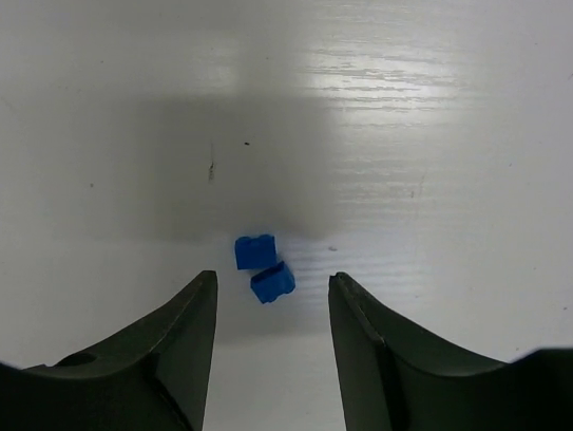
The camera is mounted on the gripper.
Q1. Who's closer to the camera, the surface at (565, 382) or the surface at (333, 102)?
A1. surface at (565, 382)

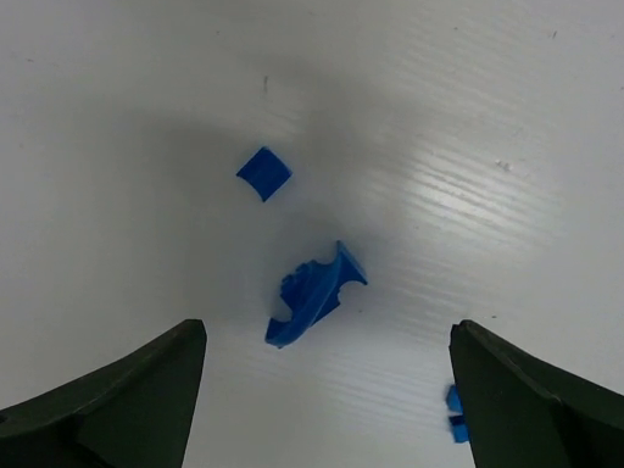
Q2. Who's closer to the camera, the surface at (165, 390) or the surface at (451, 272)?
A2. surface at (165, 390)

